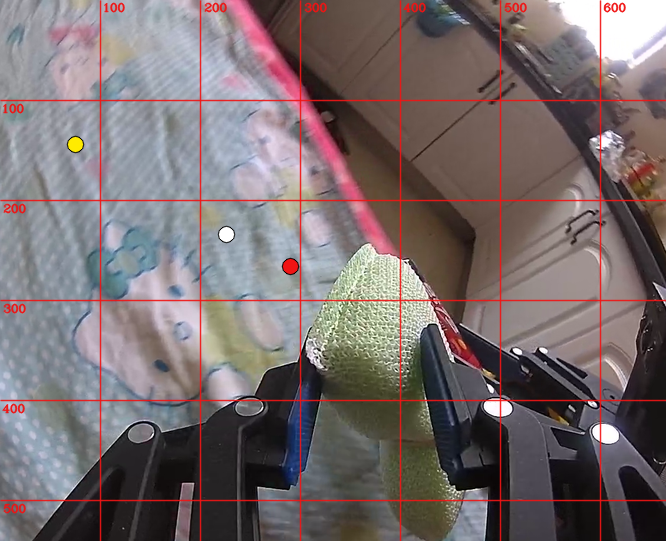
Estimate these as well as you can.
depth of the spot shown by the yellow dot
The spot shown by the yellow dot sits about 172 mm away.

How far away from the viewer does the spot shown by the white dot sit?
I'd say 216 mm.

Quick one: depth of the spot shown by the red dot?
Somewhere near 237 mm.

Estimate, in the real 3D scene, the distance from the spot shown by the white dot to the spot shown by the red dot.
About 47 mm apart.

